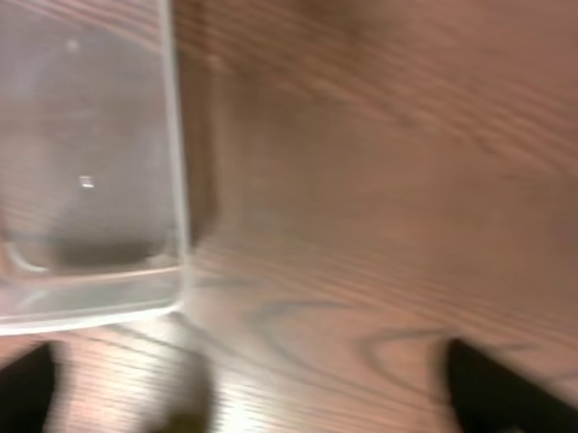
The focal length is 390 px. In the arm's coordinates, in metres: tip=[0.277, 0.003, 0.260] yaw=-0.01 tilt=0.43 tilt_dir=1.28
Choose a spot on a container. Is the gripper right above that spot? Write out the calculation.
Container: pixel (35, 236)
Spot straight below the gripper: (225, 240)
Error right in the image ≈ -0.169 m
Error up in the image ≈ 0.003 m
Image right, in the arm's axes = (cos(yaw), sin(yaw)) = (cos(-0.01), sin(-0.01)) = (1.000, -0.010)
Image up, in the arm's axes = (-sin(yaw), cos(yaw)) = (0.010, 1.000)
Move = error right × image right + error up × image up = -0.169 × (1.000, -0.010) + 0.003 × (0.010, 1.000) = (-0.169, 0.005) m
Goal = tip + move = (0.277, 0.003) + (-0.169, 0.005) = (0.108, 0.008) m
Length of the move = √((-0.169)² + 0.005²) = 0.169 m
Lined up (within 0.02 m)? 0.169 ≥ 0.02, so no
